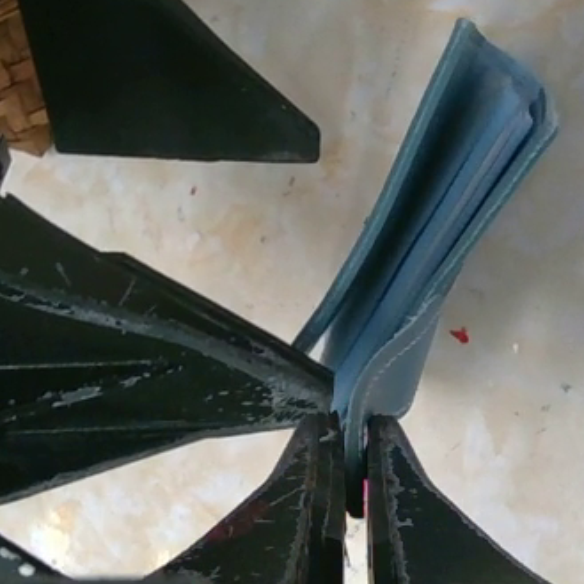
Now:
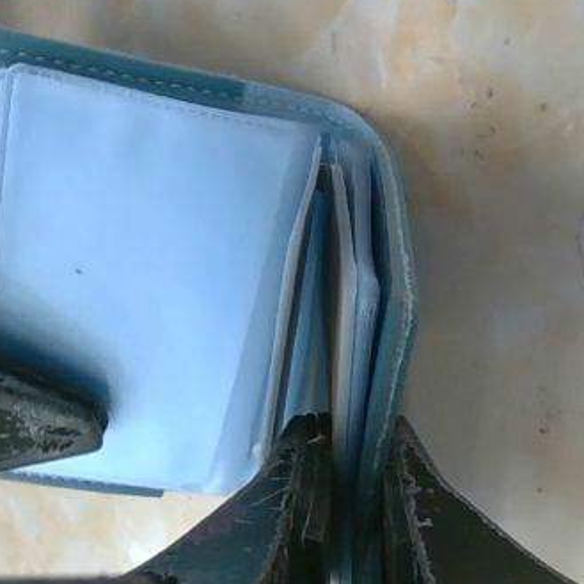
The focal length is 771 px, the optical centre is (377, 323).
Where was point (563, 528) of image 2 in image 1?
out of view
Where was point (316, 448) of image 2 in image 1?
on the gripper
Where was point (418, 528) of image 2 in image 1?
on the gripper
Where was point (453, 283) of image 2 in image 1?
out of view
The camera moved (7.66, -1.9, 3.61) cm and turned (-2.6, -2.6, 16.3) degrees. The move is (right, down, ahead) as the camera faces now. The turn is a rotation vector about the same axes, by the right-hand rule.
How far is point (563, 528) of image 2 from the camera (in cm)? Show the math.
Same point in image 1: out of view, so can't triangulate
Depth by eye: about 16.4 cm
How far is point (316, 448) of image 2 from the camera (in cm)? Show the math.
Same point in image 1: it moves with the camera, so can't triangulate
Depth by eye: about 12.0 cm
